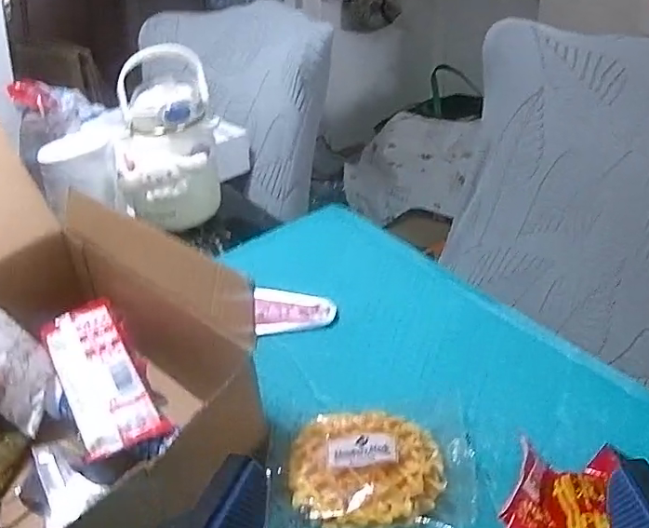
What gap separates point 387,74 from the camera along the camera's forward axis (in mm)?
2255

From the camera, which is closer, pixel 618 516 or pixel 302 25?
pixel 618 516

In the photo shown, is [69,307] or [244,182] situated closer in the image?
[69,307]

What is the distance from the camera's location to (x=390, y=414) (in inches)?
13.32

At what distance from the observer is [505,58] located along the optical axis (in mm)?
677

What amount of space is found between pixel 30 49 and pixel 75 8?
2.61m

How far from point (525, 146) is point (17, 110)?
0.69 m

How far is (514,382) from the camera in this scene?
1.229ft

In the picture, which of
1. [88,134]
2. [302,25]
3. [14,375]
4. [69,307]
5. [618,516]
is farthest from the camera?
[302,25]

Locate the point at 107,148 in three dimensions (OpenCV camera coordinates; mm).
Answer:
(-212, -112, 517)

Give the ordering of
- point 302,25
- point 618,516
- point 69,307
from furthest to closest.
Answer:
point 302,25 → point 69,307 → point 618,516

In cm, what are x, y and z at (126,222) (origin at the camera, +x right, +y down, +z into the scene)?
(-13.1, -2.9, 35.9)

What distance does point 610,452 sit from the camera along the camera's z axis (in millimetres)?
307

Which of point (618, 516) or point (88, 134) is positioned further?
point (88, 134)

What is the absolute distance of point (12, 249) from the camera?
395mm

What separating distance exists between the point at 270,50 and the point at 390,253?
376mm

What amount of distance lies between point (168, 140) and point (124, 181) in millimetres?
60

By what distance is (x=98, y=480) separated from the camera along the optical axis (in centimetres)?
29.5

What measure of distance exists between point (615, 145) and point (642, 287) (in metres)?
0.17

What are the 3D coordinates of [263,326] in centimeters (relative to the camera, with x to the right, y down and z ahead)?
(-4.8, 4.8, 44.3)

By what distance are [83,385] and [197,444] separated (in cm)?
11.8

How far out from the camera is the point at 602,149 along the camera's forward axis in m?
0.61

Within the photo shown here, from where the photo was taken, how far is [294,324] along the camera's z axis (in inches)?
17.36
